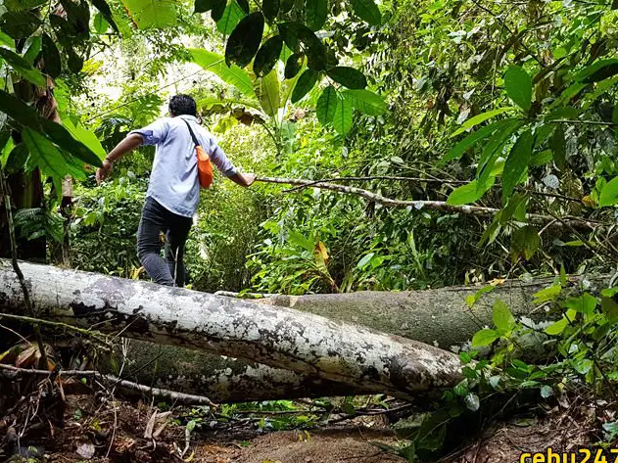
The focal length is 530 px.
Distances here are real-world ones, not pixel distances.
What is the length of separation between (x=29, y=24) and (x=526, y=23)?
2496mm

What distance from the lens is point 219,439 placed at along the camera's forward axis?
279 centimetres

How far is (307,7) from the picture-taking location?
103 cm

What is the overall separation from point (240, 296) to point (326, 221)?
75.7 inches

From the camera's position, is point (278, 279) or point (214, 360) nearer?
point (214, 360)

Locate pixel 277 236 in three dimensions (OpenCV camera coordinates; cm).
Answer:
(-31, 5, 526)

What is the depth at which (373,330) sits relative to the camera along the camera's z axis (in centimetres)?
266

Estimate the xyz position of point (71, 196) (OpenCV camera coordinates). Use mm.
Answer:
(-1325, -196, 2933)

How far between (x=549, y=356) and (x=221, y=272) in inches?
251

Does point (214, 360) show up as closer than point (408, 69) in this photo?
Yes

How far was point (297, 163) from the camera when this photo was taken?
563 cm

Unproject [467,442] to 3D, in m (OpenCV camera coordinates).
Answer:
(0.67, 0.89, 2.28)

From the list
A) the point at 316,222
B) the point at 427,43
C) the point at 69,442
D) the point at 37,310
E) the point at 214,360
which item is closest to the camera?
the point at 69,442

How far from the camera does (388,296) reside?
3246mm

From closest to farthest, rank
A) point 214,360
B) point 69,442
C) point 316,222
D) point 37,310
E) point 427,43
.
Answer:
point 69,442
point 37,310
point 214,360
point 427,43
point 316,222

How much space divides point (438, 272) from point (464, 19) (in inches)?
79.2

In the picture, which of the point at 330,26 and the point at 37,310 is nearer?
the point at 37,310

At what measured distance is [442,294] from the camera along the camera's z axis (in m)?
3.25

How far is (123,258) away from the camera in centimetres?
654

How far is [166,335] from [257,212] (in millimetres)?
6292

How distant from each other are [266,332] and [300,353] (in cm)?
18

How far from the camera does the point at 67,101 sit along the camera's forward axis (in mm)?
3193

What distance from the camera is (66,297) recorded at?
235cm
